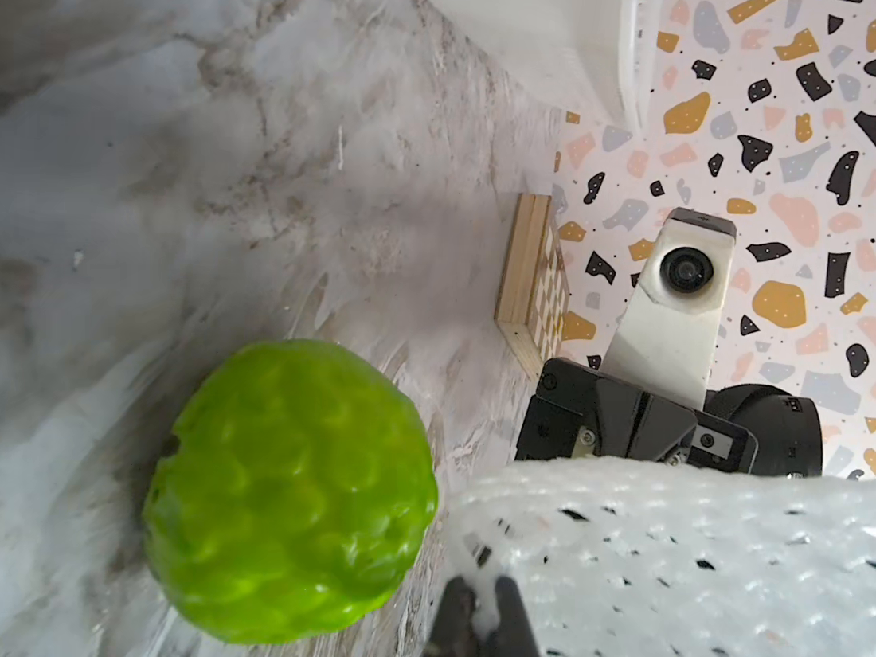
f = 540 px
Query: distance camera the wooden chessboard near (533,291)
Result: It's roughly 472 millimetres from the lens.
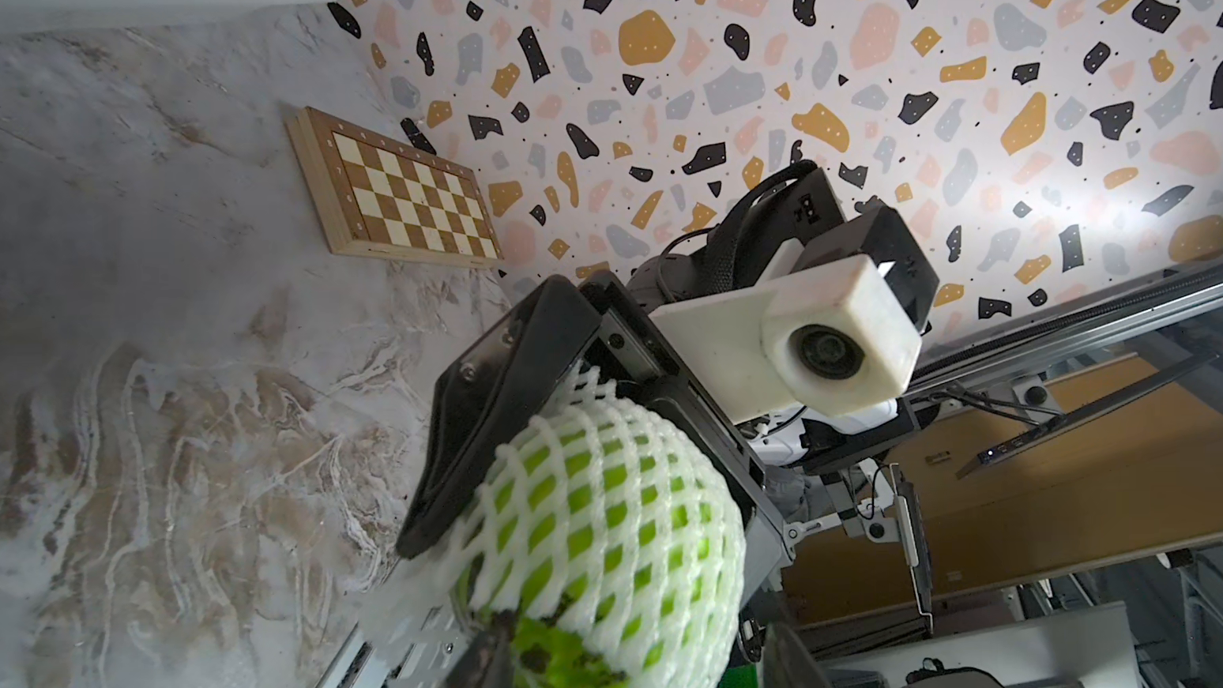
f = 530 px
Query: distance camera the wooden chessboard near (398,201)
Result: It's roughly 533 millimetres from the lens.
